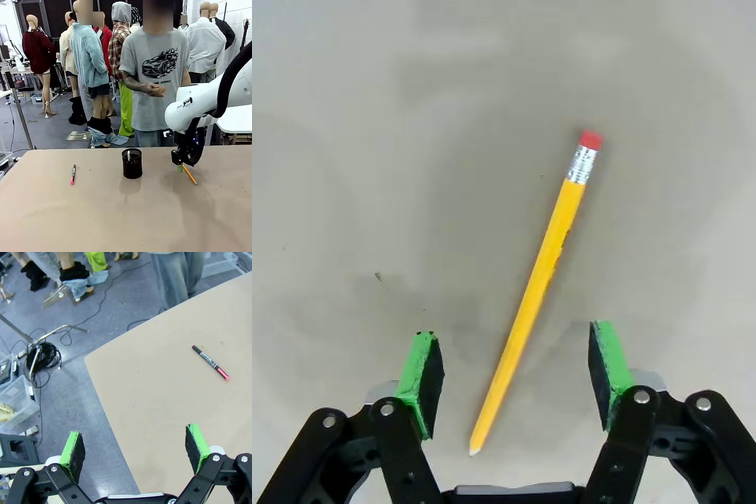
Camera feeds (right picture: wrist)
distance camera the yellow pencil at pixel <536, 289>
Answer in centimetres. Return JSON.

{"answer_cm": 14.2}

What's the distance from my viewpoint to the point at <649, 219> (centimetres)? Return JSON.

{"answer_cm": 13.2}

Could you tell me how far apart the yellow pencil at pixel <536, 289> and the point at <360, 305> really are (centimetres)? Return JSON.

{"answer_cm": 7.3}

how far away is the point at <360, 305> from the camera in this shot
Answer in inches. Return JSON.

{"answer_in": 6.0}

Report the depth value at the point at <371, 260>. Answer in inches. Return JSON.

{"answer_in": 5.6}

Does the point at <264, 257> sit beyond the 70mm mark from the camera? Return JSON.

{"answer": true}

